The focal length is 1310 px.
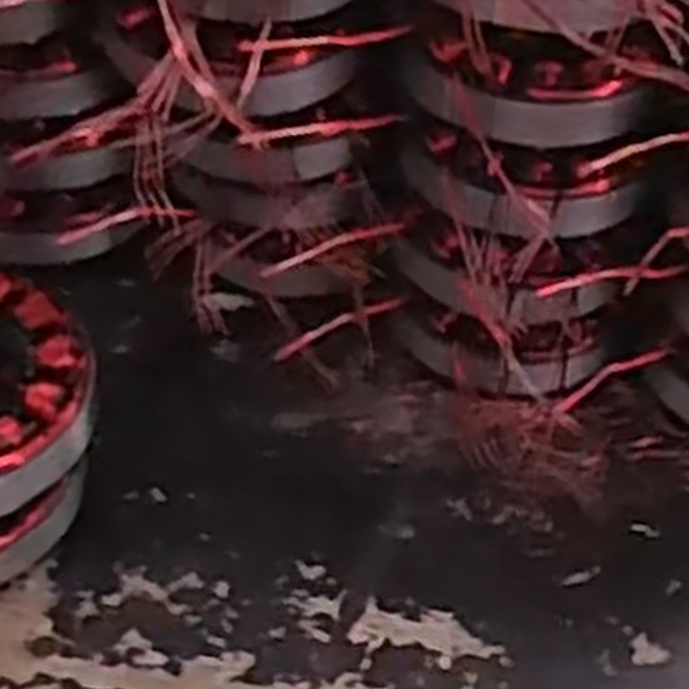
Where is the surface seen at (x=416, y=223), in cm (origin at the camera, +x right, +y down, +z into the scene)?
(2.4, -4.1, 43.8)

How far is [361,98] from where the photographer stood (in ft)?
1.396

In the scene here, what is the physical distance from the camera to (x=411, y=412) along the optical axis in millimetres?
459

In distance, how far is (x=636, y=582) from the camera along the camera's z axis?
0.415 m

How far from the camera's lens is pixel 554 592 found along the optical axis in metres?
0.413

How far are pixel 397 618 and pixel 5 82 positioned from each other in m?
0.212

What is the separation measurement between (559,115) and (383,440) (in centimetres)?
12.5

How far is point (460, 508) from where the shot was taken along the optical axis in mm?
431

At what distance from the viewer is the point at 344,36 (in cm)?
40.9

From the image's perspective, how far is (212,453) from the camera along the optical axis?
0.444 m

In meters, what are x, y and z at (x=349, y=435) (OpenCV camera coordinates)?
(0.002, 0.031, 0.451)

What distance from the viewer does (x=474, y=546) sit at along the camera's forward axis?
0.423 metres

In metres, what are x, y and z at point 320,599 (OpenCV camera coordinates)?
(-0.007, 0.080, 0.409)

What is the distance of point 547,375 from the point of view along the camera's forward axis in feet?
1.440
